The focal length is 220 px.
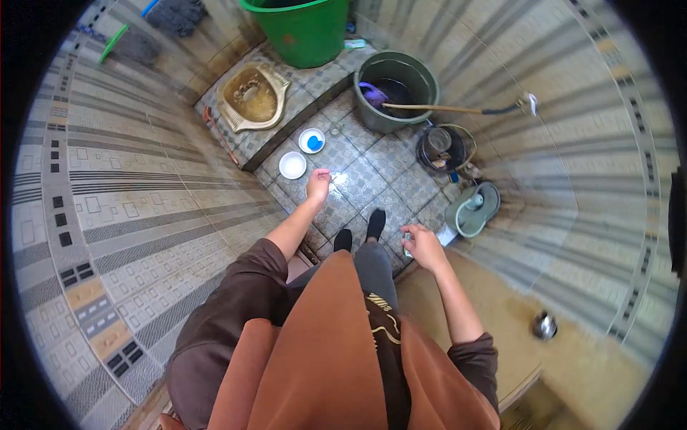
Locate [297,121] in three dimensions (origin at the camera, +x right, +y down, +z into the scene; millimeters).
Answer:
(-326, -624, 1247)

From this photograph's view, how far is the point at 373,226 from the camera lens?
1.285m

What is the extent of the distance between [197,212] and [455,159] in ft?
4.464

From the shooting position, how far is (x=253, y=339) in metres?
0.162

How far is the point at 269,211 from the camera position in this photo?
106.5 centimetres

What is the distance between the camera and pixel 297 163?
1.255 metres

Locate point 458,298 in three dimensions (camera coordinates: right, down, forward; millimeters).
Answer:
(211, 148, 369)

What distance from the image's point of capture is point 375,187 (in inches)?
52.58

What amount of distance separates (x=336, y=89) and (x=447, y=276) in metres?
1.270

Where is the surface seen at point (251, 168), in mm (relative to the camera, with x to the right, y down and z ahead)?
(-572, -313, 1167)

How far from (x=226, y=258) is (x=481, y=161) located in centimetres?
132.9

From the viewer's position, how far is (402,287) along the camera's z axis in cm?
125.3

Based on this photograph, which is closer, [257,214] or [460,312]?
[460,312]

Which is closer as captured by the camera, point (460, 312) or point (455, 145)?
point (460, 312)

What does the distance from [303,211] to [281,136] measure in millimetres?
990

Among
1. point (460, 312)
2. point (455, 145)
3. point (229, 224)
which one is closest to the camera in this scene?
point (460, 312)

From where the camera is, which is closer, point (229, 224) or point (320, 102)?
point (229, 224)

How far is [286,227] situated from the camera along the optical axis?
45.1cm

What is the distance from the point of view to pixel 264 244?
15.31 inches

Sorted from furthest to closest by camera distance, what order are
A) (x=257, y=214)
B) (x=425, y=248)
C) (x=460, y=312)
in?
(x=257, y=214) > (x=425, y=248) > (x=460, y=312)

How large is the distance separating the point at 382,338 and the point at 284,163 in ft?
3.816

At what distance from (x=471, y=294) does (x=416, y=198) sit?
2.517 feet

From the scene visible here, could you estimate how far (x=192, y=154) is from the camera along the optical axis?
683 mm
